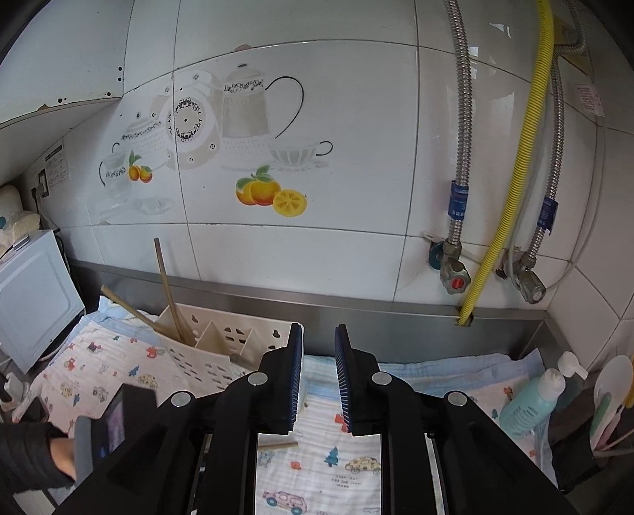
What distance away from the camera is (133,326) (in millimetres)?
435

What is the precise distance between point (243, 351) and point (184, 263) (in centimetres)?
22.5

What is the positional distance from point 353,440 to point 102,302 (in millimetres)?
647

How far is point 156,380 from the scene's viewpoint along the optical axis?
331mm

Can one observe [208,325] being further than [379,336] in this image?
No

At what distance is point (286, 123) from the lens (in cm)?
27.1

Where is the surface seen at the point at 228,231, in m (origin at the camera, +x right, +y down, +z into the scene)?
(-0.131, -0.040, 0.356)

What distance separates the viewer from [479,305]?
0.34 metres

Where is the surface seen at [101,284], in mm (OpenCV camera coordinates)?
(-554, 62, 466)

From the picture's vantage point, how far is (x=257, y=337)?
0.30 m

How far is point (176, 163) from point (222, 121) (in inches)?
4.02

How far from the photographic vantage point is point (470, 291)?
32.1cm

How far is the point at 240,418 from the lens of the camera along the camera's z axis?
0.191 feet

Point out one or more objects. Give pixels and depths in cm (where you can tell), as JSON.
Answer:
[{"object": "yellow hose", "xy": [519, 176], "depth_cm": 20.0}, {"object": "white appliance", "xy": [27, 293]}, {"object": "holder", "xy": [218, 338], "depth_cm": 31.7}]

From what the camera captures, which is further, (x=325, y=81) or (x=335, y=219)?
(x=335, y=219)

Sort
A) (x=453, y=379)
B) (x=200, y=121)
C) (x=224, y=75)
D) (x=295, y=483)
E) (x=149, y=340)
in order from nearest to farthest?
(x=295, y=483), (x=224, y=75), (x=200, y=121), (x=453, y=379), (x=149, y=340)

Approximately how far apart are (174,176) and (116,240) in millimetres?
247

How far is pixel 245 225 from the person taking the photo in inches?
13.69
